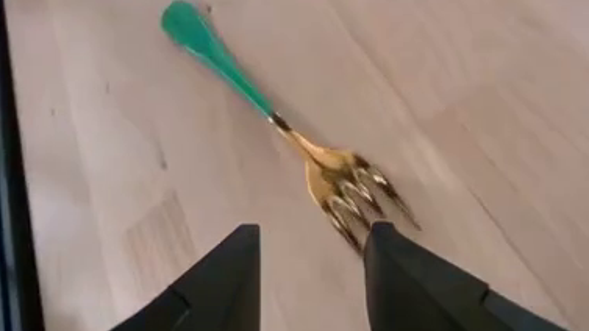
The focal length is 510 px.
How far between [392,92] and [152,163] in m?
0.11

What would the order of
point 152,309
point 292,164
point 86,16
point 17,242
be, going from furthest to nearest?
point 86,16 > point 17,242 > point 292,164 > point 152,309

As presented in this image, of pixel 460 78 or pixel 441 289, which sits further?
pixel 460 78

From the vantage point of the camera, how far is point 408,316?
3.31 inches

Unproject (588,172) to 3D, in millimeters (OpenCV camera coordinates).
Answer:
(76, 2, 136)

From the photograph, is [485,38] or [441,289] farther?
[485,38]

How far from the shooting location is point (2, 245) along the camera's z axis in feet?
0.89

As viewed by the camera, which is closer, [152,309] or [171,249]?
[152,309]

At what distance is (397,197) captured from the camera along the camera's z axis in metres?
0.16

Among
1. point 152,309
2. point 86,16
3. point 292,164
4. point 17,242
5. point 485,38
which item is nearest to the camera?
point 152,309

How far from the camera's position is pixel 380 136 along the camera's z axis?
0.560ft

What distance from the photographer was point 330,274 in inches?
6.48

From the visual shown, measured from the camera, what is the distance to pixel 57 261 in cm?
24.4

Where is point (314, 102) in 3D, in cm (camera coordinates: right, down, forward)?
(0.7, -2.3, 19.0)

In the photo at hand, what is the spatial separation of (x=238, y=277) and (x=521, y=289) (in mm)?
90

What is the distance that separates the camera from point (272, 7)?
0.22m

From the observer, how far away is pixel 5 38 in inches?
14.47

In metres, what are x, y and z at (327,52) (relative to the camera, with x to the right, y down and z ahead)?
(0.012, -0.043, 0.194)

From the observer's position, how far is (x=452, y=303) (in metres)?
0.07

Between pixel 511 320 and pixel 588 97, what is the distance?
0.10m

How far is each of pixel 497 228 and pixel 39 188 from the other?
0.23m

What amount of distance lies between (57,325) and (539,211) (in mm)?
205

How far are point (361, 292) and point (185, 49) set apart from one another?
0.471 feet
